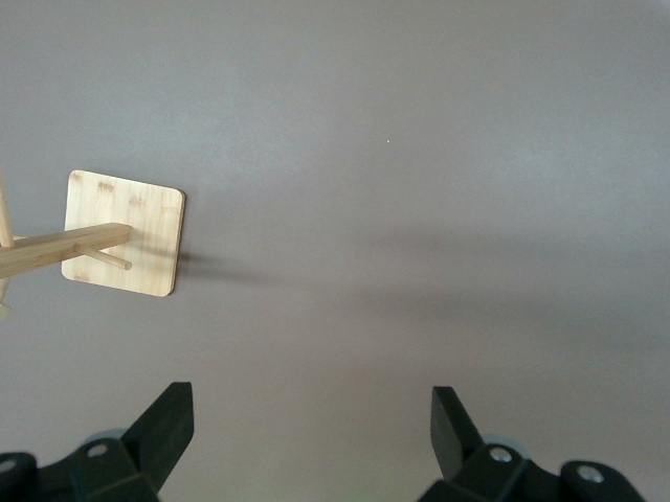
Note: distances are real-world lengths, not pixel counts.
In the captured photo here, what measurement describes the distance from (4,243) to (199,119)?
290 mm

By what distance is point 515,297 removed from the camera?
613 mm

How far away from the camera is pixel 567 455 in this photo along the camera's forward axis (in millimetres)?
657

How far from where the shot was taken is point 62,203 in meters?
0.581

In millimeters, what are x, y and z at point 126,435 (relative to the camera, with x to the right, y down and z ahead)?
(-61, 52, 116)

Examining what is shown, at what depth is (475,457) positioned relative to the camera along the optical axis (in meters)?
0.111

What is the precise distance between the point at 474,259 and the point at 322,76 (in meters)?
0.341

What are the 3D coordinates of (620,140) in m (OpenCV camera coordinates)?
(0.405, -0.165, 0.577)

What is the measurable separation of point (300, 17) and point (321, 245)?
1.025 ft

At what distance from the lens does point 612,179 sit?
0.586 metres

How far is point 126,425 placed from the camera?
63.9 cm

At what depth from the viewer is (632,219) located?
0.596 meters

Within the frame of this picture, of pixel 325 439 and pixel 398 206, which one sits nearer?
pixel 398 206

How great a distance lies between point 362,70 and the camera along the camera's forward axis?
0.557 m

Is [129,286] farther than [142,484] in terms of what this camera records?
Yes

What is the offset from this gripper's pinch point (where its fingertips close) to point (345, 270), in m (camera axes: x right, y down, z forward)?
(0.022, -0.040, 0.438)

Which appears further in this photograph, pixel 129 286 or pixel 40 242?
pixel 129 286

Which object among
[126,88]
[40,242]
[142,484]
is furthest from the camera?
[126,88]

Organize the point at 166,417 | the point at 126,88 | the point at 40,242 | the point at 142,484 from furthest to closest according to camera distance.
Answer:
the point at 126,88
the point at 40,242
the point at 166,417
the point at 142,484

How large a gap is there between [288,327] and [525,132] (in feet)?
1.465

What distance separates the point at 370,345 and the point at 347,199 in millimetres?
225

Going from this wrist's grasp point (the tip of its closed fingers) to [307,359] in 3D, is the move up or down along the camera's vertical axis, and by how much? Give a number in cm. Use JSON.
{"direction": "down", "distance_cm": 9.8}

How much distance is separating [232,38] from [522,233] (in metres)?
0.495

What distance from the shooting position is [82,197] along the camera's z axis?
57.0 centimetres

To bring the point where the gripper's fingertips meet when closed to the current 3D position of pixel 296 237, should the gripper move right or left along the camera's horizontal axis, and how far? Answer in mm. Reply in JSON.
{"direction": "left", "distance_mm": 50}

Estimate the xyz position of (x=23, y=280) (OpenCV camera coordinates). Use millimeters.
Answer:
(-469, 38, 599)

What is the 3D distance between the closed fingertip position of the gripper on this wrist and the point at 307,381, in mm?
487
